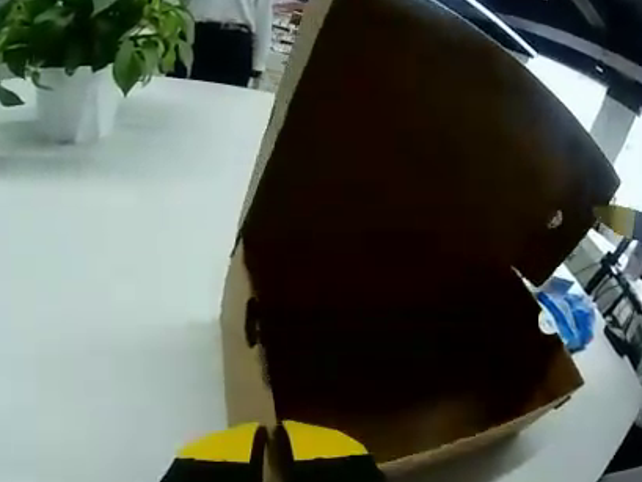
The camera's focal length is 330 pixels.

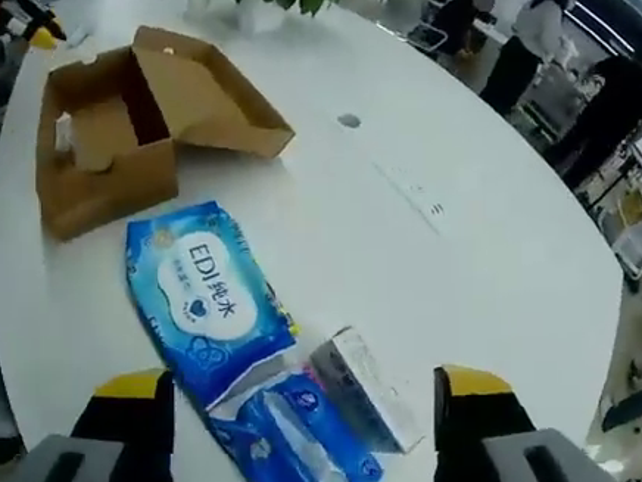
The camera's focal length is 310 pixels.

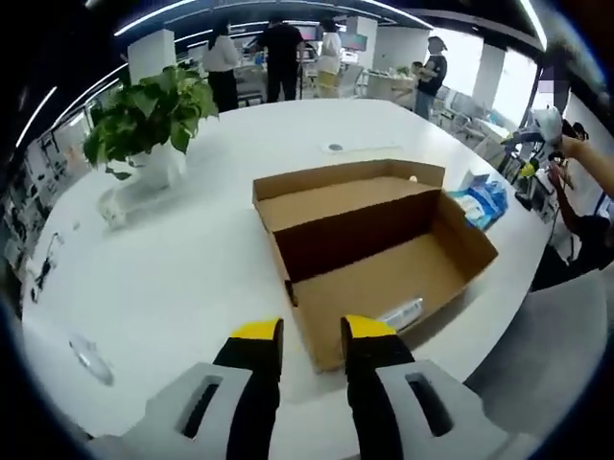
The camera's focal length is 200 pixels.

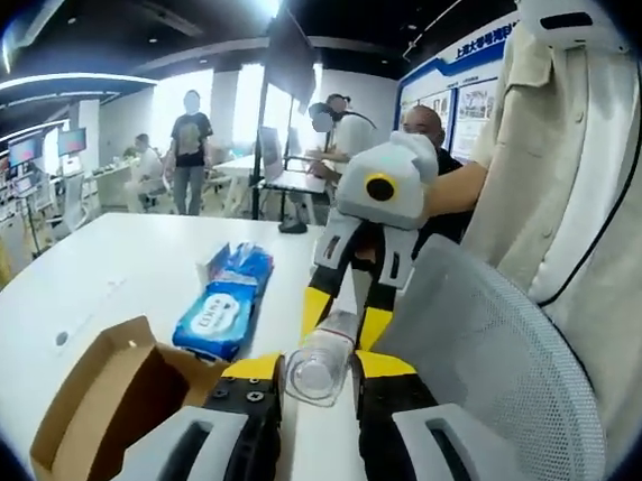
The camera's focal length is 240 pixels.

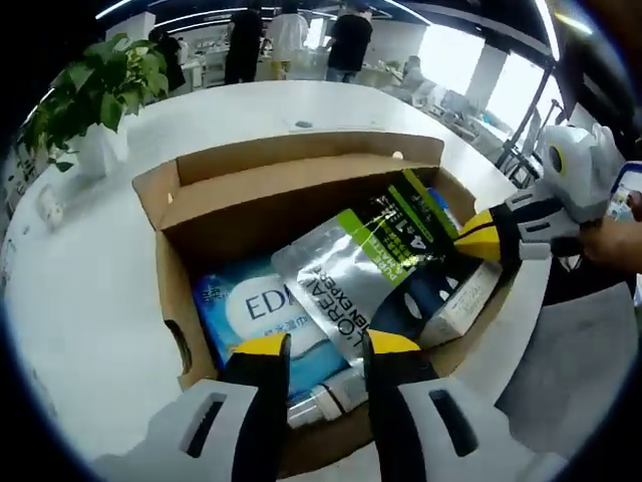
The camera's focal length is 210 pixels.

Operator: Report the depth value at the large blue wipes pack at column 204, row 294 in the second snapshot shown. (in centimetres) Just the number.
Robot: 25.5
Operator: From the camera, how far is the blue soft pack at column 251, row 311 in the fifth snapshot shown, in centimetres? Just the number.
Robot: 14.5
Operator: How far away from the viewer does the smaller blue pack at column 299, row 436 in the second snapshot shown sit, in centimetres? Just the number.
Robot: 18.9
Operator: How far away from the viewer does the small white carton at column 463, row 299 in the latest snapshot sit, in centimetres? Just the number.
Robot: 14.1
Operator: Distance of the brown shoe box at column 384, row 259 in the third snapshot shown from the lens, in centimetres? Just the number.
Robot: 30.4
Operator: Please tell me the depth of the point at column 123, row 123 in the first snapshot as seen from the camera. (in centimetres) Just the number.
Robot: 49.7
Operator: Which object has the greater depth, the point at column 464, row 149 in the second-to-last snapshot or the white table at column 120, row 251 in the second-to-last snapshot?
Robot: point at column 464, row 149 in the second-to-last snapshot
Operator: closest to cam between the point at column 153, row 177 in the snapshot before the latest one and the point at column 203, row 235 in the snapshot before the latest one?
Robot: point at column 203, row 235 in the snapshot before the latest one
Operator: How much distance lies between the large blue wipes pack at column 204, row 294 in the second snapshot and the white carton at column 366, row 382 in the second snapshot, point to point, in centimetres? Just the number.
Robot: 15.5
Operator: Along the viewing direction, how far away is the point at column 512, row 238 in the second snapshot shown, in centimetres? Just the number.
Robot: 46.7
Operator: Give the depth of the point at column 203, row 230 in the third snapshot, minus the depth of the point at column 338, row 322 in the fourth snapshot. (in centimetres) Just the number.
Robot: 16.9
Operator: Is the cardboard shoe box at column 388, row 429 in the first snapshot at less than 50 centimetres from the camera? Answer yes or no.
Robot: Yes
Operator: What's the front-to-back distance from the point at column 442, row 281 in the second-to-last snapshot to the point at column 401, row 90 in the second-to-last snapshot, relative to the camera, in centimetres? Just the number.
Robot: 336.4
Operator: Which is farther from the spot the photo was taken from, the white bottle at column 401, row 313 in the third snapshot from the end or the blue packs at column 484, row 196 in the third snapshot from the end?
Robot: blue packs
